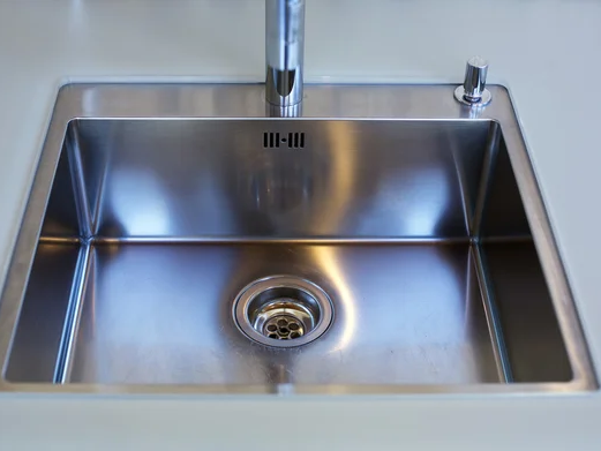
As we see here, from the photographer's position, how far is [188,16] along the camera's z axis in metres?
1.25

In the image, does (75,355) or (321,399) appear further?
(75,355)

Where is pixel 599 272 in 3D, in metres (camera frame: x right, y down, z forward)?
(0.30, 0.05, 0.88)

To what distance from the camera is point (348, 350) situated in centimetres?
106

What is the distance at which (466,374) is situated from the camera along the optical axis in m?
1.01

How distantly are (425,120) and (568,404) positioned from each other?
0.45 meters

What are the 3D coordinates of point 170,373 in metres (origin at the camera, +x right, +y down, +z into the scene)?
(-0.15, 0.17, 1.01)

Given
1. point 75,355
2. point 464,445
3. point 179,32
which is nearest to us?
point 464,445

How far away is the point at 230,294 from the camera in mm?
1130

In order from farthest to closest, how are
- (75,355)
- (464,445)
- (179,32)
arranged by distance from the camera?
1. (179,32)
2. (75,355)
3. (464,445)

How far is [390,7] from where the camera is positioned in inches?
50.2

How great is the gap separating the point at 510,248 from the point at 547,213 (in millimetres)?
96

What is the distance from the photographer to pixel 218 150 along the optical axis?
1120mm

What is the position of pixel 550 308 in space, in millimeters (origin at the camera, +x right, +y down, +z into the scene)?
(248, 82, 866)

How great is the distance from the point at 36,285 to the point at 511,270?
54 centimetres

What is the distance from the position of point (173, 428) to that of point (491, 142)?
1.90 feet

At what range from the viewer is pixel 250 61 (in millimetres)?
1172

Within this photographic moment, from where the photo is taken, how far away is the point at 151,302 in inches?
43.3

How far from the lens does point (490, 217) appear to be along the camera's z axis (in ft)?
3.68

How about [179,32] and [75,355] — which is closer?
[75,355]

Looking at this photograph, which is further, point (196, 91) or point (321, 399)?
point (196, 91)

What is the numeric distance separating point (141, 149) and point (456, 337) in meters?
0.46

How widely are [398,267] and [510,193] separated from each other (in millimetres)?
190
